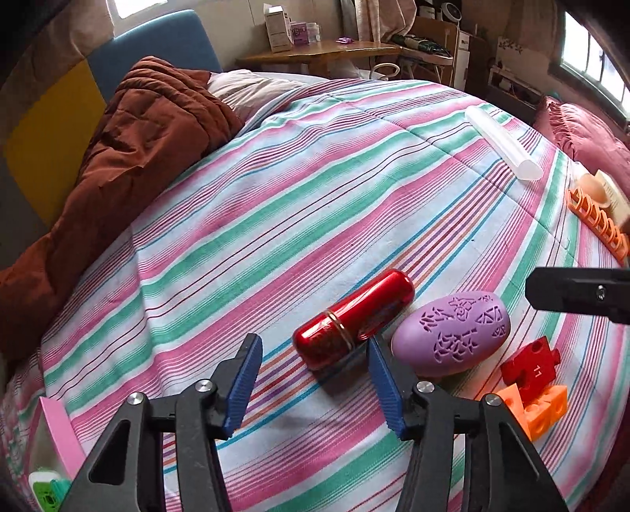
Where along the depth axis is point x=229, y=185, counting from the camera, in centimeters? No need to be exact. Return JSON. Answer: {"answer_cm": 21}
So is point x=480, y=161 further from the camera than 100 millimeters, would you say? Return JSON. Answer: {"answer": true}
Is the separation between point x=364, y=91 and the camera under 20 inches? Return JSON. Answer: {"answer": true}
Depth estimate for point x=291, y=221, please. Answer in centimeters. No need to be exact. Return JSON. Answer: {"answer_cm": 18}
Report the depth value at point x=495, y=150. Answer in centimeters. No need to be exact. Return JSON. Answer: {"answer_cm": 22}
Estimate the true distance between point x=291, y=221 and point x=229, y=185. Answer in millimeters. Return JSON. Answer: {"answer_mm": 83}
